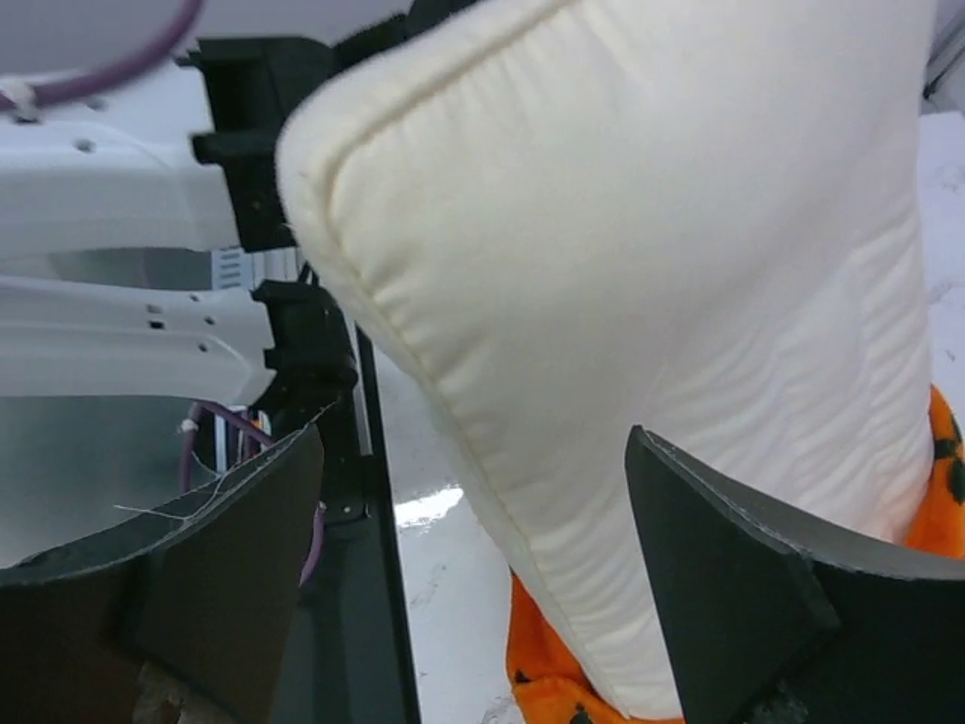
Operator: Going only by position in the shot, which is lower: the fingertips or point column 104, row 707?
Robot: In the shot, point column 104, row 707 appears lower than the fingertips.
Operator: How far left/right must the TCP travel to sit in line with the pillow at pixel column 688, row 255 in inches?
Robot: Best guess: 3.1 inches right.
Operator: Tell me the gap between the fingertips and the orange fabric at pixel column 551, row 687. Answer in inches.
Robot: The orange fabric at pixel column 551, row 687 is 9.7 inches away.
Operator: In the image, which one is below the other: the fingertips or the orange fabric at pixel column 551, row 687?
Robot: The orange fabric at pixel column 551, row 687 appears below the fingertips in the image.
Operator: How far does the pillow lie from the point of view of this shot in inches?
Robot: It's roughly 8.4 inches from the lens.
